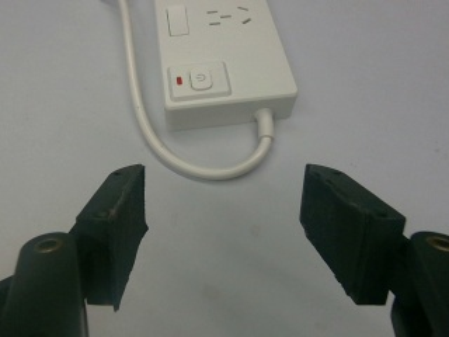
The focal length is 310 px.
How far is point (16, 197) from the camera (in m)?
0.188
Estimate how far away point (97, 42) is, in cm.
24.6
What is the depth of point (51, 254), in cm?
6.4
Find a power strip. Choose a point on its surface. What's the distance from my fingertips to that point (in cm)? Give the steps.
Where the fingertips would meet: pixel (220, 185), depth ≈ 11.2 cm
Power strip: pixel (226, 72), depth ≈ 19.9 cm
Forward = object depth - fingertip depth = 19.9 - 11.2 = 8.7 cm
Right of the fingertips ≈ 1.1 cm
Down from the fingertips ≈ -6.9 cm
Distance = √(forward² + right² + down²) = √(8.7² + 1.1² + (-6.9)²) = 11.2 cm
